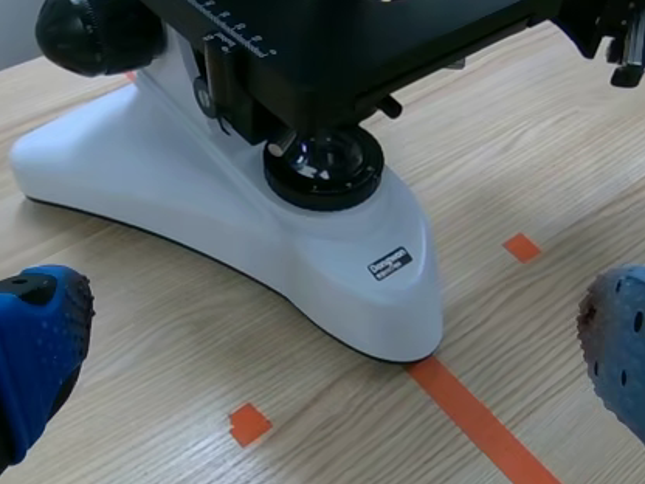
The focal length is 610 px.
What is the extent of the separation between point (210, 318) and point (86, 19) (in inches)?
6.63

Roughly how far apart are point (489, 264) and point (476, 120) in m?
0.149

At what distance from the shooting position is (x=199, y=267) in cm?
37.7

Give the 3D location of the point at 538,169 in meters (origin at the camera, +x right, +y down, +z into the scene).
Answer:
(0.157, -0.052, 0.460)

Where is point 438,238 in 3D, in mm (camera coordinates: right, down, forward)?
(76, -2, 409)

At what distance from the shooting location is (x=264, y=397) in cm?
32.0

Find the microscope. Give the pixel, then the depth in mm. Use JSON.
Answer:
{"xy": [191, 196], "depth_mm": 348}

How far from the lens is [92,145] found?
375 mm

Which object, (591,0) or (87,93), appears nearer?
(591,0)

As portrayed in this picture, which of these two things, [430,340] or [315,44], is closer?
[315,44]

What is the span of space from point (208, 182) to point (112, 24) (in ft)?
0.310

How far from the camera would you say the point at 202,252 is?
366 mm

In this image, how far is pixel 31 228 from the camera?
1.287 ft

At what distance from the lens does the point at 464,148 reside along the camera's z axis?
47.3 cm

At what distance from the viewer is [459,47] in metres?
0.246

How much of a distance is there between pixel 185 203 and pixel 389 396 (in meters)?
0.157

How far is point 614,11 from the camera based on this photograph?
339mm
